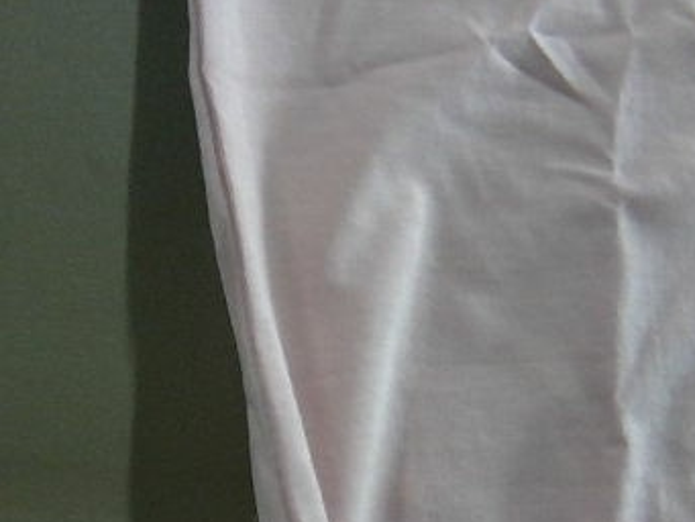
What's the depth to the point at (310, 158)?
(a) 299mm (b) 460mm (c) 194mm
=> (c)
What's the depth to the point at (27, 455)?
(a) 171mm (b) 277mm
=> (a)
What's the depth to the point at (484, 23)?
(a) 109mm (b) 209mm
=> (b)
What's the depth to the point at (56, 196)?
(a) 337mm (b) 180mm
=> (b)
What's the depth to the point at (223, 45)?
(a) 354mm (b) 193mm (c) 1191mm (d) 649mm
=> (b)
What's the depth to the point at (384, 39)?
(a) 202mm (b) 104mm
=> (a)
